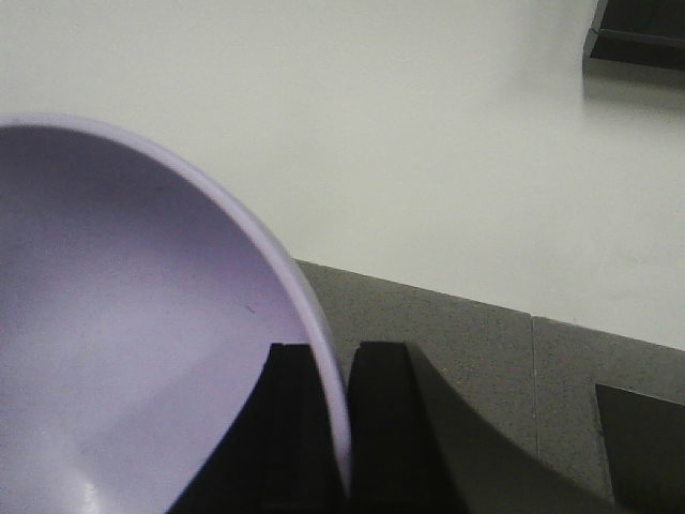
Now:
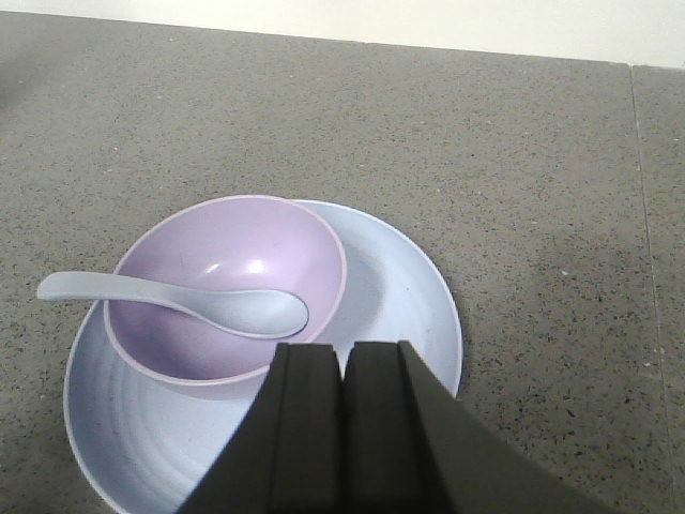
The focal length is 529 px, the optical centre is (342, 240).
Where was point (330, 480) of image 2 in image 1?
on the gripper
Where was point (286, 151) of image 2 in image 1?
hidden
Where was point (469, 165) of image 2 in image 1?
hidden
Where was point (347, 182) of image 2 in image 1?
hidden
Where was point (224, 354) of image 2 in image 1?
out of view
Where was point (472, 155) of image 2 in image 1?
hidden
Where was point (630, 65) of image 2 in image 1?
[532, 315]
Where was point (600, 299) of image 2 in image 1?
out of view
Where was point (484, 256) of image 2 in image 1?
hidden
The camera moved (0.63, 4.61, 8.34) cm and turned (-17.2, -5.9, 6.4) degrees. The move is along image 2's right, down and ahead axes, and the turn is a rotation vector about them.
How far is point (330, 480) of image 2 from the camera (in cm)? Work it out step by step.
Match in image 1: it moves with the camera, so can't triangulate
Depth ≈ 7.2 cm
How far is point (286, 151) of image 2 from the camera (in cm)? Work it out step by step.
Match in image 1: hidden, so can't triangulate
Depth ≈ 47.4 cm
